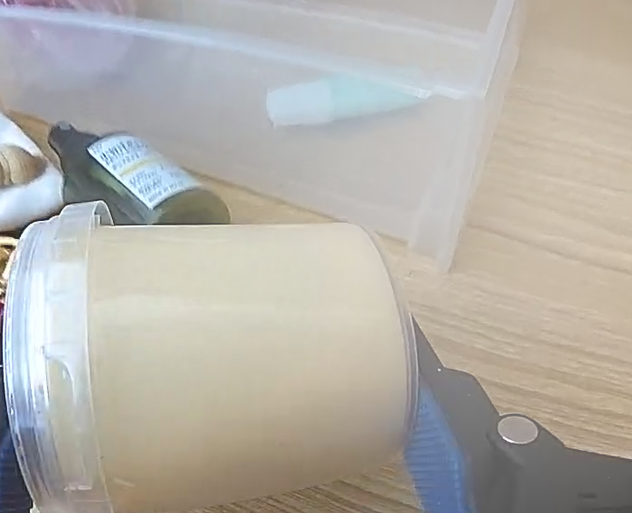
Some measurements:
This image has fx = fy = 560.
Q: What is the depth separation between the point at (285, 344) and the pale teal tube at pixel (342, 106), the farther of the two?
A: about 6.7 cm
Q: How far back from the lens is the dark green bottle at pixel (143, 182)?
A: about 17.3 cm
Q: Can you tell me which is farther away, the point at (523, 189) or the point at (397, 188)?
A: the point at (523, 189)
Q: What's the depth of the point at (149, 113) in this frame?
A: about 21.1 cm
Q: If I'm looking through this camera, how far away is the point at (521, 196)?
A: about 21.6 cm
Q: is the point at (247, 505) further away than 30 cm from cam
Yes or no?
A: no
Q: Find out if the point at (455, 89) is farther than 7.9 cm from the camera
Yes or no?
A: yes
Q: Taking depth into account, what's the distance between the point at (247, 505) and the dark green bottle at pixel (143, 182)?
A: about 10.6 cm
